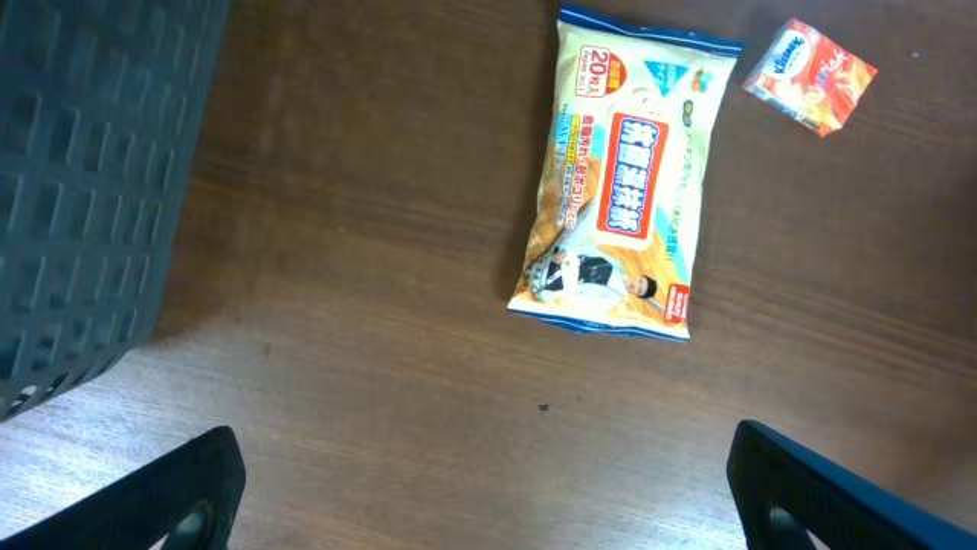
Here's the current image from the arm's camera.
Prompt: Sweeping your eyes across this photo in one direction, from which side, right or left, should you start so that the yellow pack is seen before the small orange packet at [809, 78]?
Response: Left.

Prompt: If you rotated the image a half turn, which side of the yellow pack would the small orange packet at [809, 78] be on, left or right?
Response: Left.

